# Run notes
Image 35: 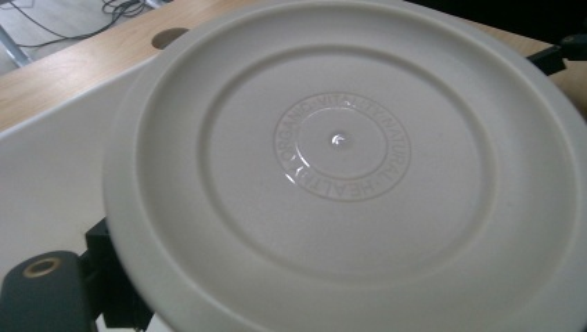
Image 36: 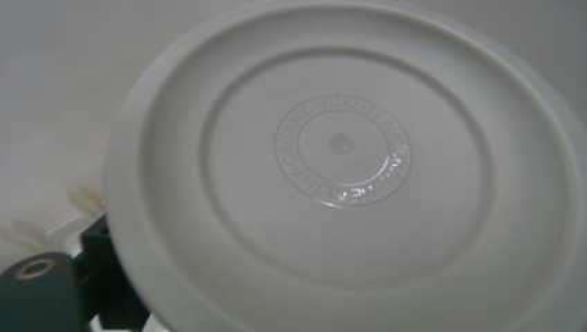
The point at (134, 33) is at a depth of 10 cm.
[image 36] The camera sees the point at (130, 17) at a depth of 10 cm.
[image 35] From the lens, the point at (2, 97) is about 29 cm away.
